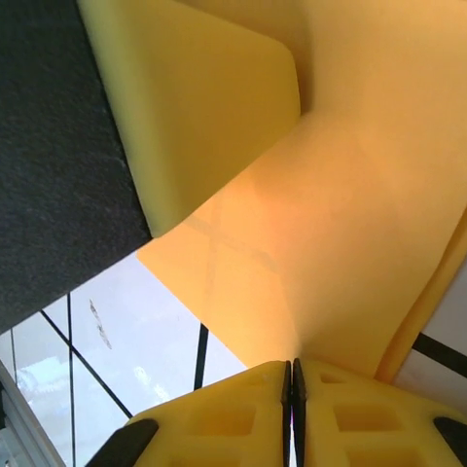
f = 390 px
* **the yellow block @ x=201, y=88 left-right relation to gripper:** Left.
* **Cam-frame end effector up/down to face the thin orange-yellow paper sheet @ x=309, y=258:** Up.
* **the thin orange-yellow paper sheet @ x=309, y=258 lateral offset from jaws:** Right: 0.3 centimetres.
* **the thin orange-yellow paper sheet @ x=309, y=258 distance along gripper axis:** 0.9 centimetres.
